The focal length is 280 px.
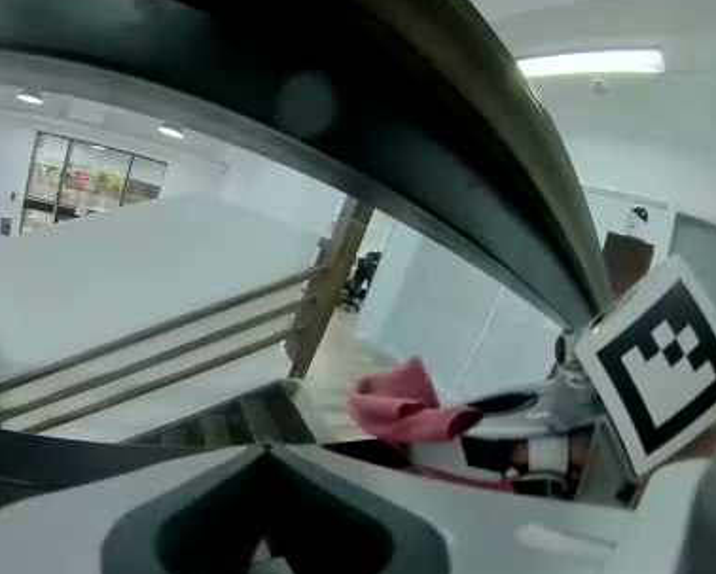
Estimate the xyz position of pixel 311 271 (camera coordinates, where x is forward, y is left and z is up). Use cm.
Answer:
(155.9, 24.9, 8.5)

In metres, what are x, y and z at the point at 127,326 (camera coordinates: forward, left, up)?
(1.068, 1.092, -0.184)

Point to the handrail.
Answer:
(290, 55)

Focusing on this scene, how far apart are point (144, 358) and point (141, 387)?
181mm

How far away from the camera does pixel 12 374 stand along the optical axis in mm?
711

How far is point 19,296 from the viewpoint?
0.713 metres

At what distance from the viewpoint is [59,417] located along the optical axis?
0.885 meters

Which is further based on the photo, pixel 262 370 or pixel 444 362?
pixel 444 362

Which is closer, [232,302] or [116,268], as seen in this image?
[116,268]

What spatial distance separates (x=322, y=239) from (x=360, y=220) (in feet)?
0.771

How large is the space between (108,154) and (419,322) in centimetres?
673.0

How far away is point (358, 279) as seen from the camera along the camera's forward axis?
4.489 meters

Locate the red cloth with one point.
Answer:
[406, 400]

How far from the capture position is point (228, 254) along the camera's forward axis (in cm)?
130.1

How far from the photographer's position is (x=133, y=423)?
1155 millimetres

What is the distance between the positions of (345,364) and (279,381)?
798 mm

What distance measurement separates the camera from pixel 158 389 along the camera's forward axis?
1207 mm

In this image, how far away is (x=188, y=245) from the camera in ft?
3.853

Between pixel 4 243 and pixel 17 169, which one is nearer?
pixel 4 243
